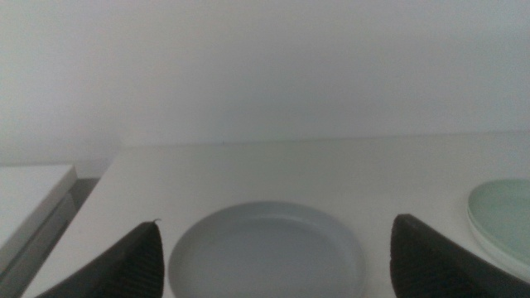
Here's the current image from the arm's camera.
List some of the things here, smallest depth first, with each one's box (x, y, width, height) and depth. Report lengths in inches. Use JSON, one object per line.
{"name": "gray plate", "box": [168, 202, 197, 96], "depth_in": 16.0}
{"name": "light green plate", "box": [468, 180, 62, 101], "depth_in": 18.3}

